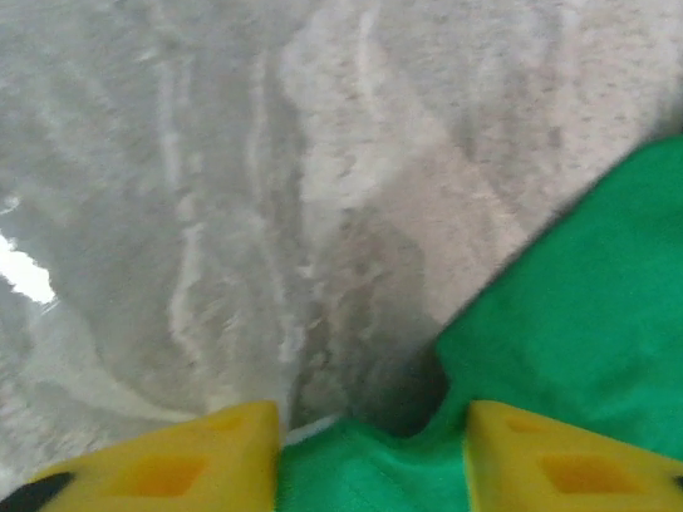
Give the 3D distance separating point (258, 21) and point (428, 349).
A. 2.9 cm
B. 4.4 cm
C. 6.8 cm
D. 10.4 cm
C
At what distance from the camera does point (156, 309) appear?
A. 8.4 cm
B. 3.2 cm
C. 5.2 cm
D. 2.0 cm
A
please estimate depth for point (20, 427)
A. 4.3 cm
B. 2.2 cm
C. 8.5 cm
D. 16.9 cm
C
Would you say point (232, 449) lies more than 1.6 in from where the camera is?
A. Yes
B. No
A
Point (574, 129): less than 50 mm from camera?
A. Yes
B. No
B
